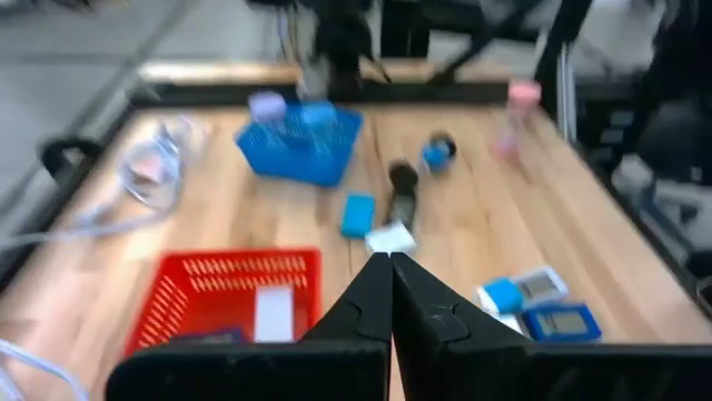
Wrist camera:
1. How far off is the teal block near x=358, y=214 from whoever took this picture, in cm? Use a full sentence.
Along the camera's viewing axis, the teal block near x=358, y=214 is 44.2 centimetres out.
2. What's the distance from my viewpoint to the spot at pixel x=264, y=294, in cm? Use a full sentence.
The camera sees the spot at pixel x=264, y=294 at a depth of 35.5 centimetres.
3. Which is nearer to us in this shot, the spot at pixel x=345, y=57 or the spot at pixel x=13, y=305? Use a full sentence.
From the camera's viewpoint, the closer of the spot at pixel x=345, y=57 and the spot at pixel x=13, y=305 is the spot at pixel x=13, y=305.
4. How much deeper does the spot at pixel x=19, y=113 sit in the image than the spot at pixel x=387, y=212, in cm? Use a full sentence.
Measured from the camera, the spot at pixel x=19, y=113 sits behind the spot at pixel x=387, y=212 by 161.3 centimetres.
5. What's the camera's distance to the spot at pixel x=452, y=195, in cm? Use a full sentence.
Seen from the camera, the spot at pixel x=452, y=195 lies at a depth of 49.0 centimetres.
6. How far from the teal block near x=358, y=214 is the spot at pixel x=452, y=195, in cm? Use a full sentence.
A straight line from the spot at pixel x=452, y=195 to the teal block near x=358, y=214 would be 13.8 centimetres long.
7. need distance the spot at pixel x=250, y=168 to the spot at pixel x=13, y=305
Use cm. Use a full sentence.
Going straight from the spot at pixel x=250, y=168 to the spot at pixel x=13, y=305 covers 29.3 centimetres.
